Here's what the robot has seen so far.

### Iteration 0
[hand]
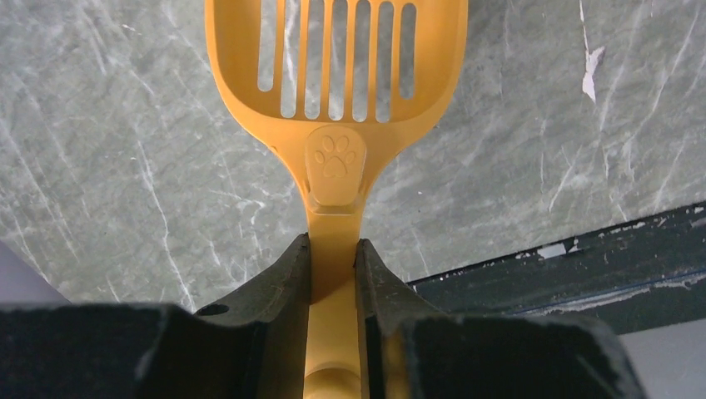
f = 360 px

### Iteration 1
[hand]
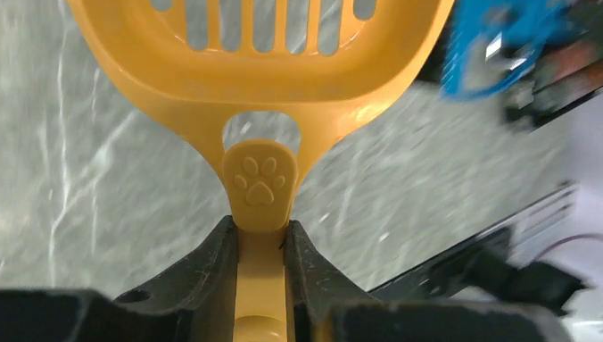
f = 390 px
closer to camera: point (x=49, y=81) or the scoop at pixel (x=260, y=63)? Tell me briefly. The scoop at pixel (x=260, y=63) is nearer.
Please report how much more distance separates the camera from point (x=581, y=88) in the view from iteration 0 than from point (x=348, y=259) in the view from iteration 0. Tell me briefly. Close to 0.092 m.
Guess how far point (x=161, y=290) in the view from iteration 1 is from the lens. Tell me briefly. Point (x=161, y=290) in the view from iteration 1 sits about 0.077 m away.
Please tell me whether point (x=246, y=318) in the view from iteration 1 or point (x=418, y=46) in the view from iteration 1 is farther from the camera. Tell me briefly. Point (x=246, y=318) in the view from iteration 1 is deeper.
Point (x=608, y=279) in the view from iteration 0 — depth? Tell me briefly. 0.294 m or so.
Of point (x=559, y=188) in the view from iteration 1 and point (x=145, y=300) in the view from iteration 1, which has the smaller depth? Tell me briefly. Point (x=145, y=300) in the view from iteration 1 is the nearer one.
